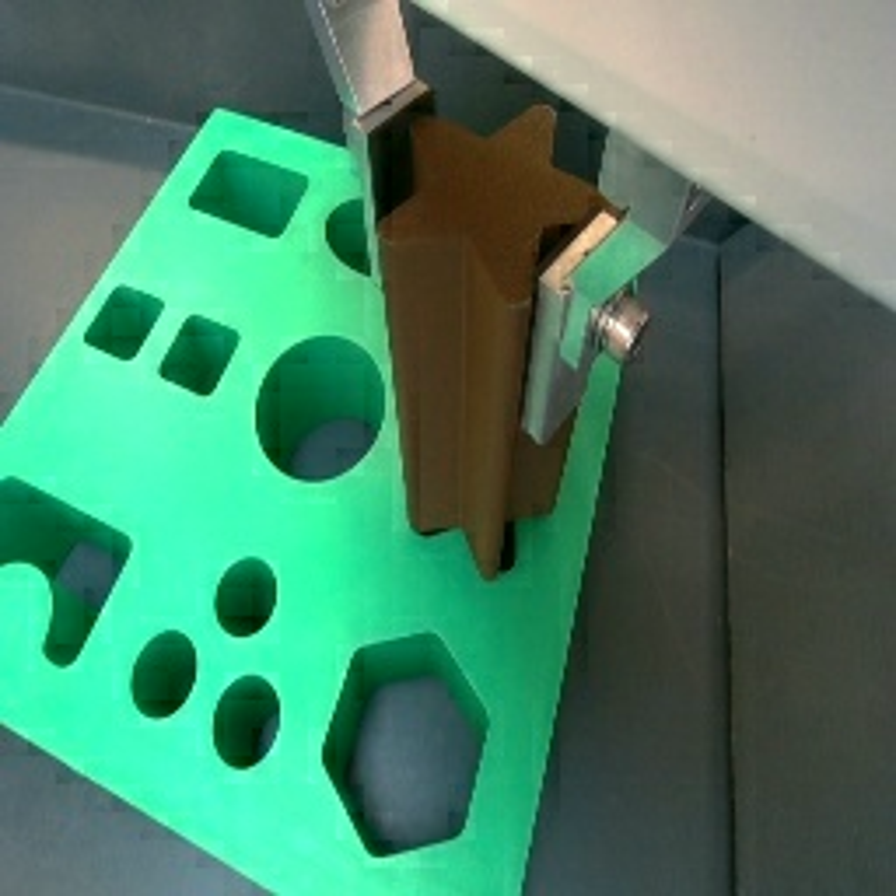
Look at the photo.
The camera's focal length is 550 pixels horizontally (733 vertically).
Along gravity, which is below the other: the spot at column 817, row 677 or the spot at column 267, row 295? The spot at column 817, row 677.
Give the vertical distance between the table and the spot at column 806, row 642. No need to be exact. 3 centimeters.
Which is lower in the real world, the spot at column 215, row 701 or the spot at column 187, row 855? The spot at column 187, row 855.
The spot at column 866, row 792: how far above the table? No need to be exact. 4 centimeters.
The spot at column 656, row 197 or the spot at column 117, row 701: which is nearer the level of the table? The spot at column 117, row 701.
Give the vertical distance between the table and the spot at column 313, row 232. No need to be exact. 5 centimeters.
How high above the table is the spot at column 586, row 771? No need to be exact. 0 centimeters.
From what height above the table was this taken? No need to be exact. 23 centimeters.
